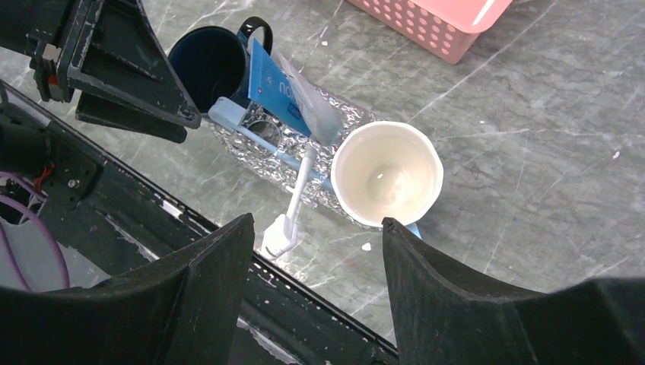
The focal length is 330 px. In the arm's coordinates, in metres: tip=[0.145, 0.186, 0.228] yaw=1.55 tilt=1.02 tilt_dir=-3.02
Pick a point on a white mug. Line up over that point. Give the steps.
White mug: at (386, 165)
Going straight down, the gripper lands at: (368, 225)
Gap right in the image ≈ 0.024 m
Gap up in the image ≈ 0.055 m
Image right, in the arm's axes = (cos(yaw), sin(yaw)) = (cos(1.55), sin(1.55)) = (0.021, 1.000)
Image up, in the arm's axes = (-sin(yaw), cos(yaw)) = (-1.000, 0.021)
Move = gap right · image right + gap up · image up = 0.024 · (0.021, 1.000) + 0.055 · (-1.000, 0.021) = (-0.054, 0.025) m
Target = tip + move = (0.145, 0.186) + (-0.054, 0.025) = (0.091, 0.211) m
Length of the move = √((-0.054)² + 0.025²) = 0.060 m
Already lined up (within 0.02 m)? 0.060 ≥ 0.02, so no
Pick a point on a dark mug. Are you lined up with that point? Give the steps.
Dark mug: at (209, 57)
Going straight down, the gripper lands at: (368, 225)
Gap right in the image ≈ -0.167 m
Gap up in the image ≈ 0.184 m
Image right, in the arm's axes = (cos(yaw), sin(yaw)) = (cos(1.55), sin(1.55)) = (0.021, 1.000)
Image up, in the arm's axes = (-sin(yaw), cos(yaw)) = (-1.000, 0.021)
Move = gap right · image right + gap up · image up = -0.167 · (0.021, 1.000) + 0.184 · (-1.000, 0.021) = (-0.188, -0.163) m
Target = tip + move = (0.145, 0.186) + (-0.188, -0.163) = (-0.043, 0.023) m
Length of the move = √((-0.188)² + (-0.163)²) = 0.249 m
Lined up (within 0.02 m)? 0.249 ≥ 0.02, so no
